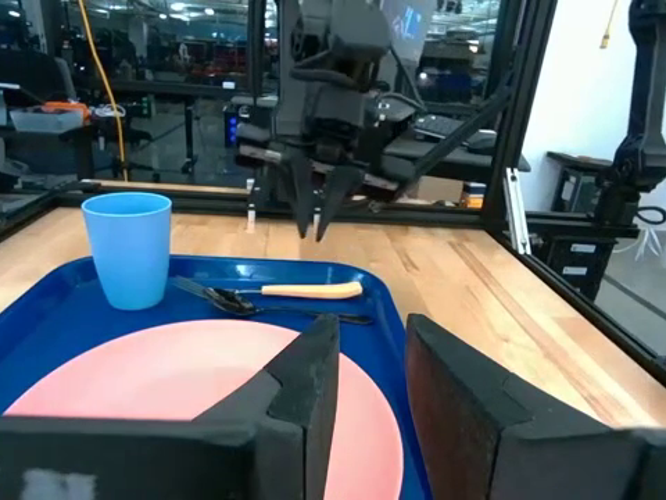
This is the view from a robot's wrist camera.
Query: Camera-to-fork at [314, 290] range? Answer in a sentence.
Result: From where the picture was taken, the fork at [314, 290] is about 500 millimeters away.
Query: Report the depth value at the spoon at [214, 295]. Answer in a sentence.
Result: The spoon at [214, 295] is at a depth of 467 millimeters.
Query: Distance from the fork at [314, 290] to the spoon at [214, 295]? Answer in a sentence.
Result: From the spoon at [214, 295] to the fork at [314, 290] it is 108 millimeters.
